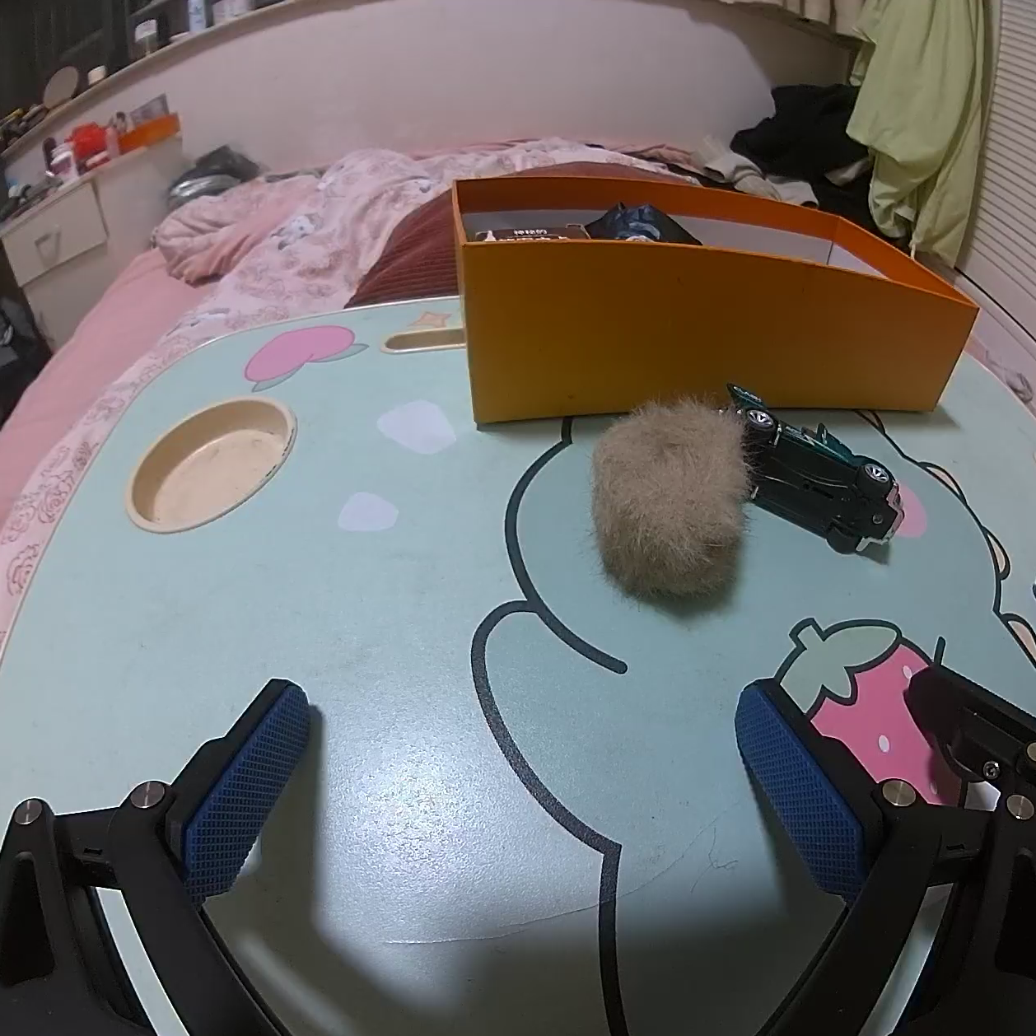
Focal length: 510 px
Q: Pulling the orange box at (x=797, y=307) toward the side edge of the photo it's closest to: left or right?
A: right
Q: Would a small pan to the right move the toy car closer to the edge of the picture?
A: no
